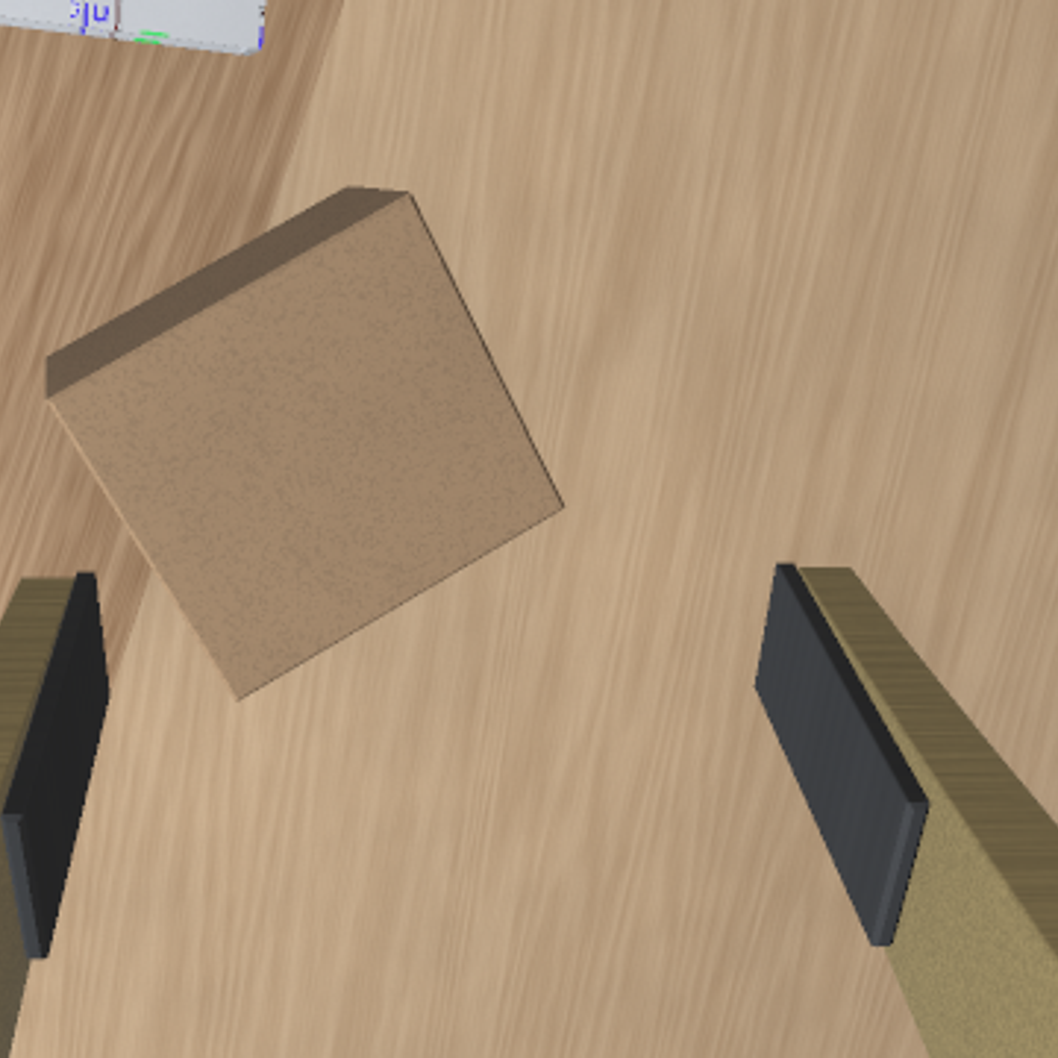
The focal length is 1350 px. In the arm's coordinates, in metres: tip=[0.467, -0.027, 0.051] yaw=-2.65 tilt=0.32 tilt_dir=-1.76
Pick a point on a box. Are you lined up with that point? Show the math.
Box: at (304, 433)
Spot straight below the gripper: (288, 453)
Offset right in the picture ≈ 0.003 m
Offset up in the picture ≈ 0.003 m
Picture right, in the arm's axes = (cos(yaw), sin(yaw)) = (cos(-2.65), sin(-2.65)) = (-0.882, -0.472)
Picture up, in the arm's axes = (-sin(yaw), cos(yaw)) = (0.472, -0.882)
Move = offset right · picture right + offset up · picture up = 0.003 · (-0.882, -0.472) + 0.003 · (0.472, -0.882) = (-0.001, -0.004) m
Goal = tip + move = (0.467, -0.027) + (-0.001, -0.004) = (0.466, -0.031) m
Distance to move = √((-0.001)² + (-0.004)²) = 0.004 m
Lined up (within 0.02 m)? 0.004 < 0.02, so yes
